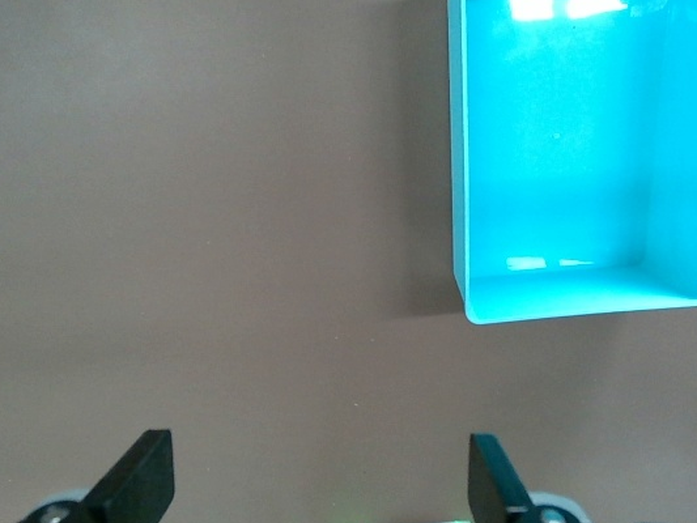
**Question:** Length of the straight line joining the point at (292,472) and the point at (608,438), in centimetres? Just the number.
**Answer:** 41.2

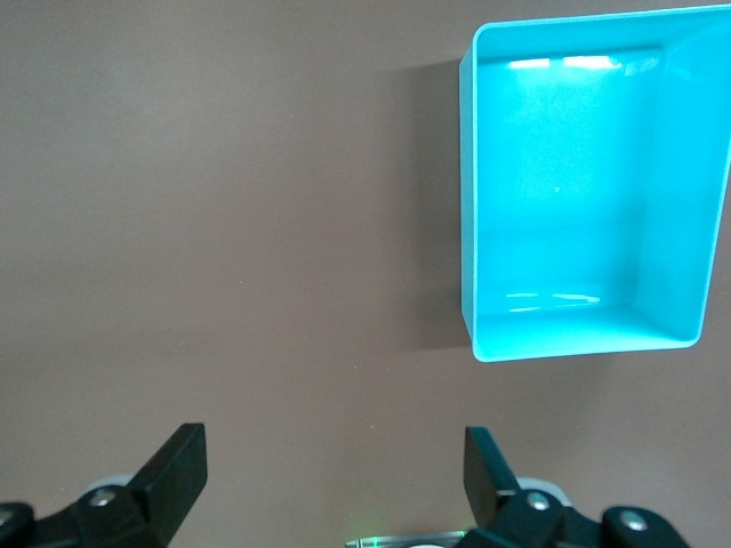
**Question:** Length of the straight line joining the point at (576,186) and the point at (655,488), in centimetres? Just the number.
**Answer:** 47.1

